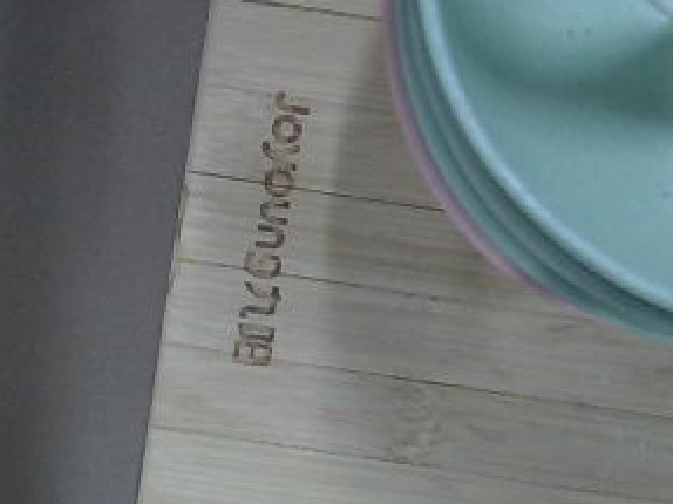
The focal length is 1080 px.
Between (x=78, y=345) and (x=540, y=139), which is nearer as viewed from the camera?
(x=540, y=139)

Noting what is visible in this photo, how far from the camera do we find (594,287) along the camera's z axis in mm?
193

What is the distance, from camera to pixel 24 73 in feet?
0.944

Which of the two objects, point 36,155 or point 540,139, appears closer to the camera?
point 540,139

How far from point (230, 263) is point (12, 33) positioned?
0.282 feet

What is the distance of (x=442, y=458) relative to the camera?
0.291m

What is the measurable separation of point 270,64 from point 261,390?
84 mm

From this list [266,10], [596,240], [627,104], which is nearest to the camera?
[596,240]

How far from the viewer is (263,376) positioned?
11.17 inches

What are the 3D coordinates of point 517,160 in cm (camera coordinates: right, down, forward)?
(3.4, -1.7, 21.5)

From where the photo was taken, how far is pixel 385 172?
28.5 cm

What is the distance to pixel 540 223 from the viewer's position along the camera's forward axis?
0.183 meters

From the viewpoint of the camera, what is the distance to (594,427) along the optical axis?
0.971 feet

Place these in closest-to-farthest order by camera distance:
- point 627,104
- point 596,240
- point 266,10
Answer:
1. point 596,240
2. point 627,104
3. point 266,10

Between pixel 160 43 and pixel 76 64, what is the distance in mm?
23

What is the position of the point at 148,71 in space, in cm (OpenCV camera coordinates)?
(-5.1, -4.9, 29.2)

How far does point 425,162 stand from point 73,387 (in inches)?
5.12

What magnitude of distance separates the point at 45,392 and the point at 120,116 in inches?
3.11

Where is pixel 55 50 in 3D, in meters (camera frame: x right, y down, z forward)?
(-0.076, -0.054, 0.289)

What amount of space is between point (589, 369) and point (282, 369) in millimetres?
81

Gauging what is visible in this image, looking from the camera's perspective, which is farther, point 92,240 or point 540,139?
point 92,240

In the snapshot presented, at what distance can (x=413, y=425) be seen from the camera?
0.289 metres

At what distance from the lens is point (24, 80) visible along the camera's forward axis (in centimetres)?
28.8
